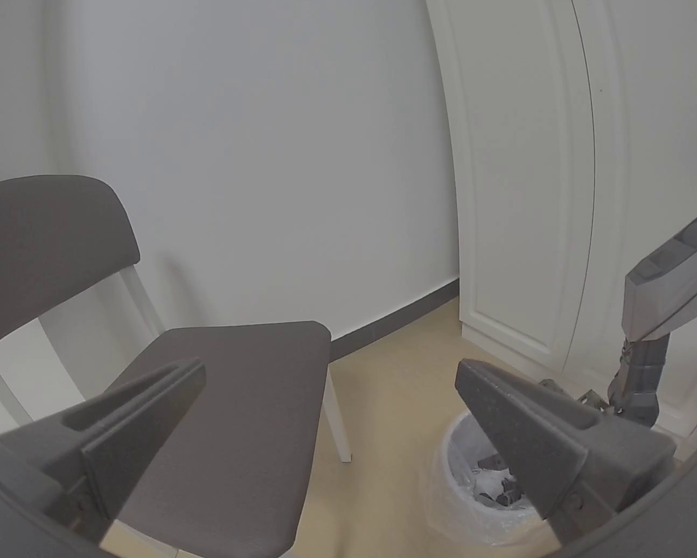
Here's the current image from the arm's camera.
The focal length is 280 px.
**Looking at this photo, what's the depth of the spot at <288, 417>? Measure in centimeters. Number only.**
32.4

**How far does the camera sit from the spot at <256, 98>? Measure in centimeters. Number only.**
61.0

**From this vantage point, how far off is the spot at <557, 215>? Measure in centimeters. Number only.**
53.8

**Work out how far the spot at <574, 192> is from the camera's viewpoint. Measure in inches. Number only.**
19.0

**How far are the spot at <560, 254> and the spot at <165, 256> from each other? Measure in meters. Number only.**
0.994

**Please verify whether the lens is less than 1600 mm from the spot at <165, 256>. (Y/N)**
Y

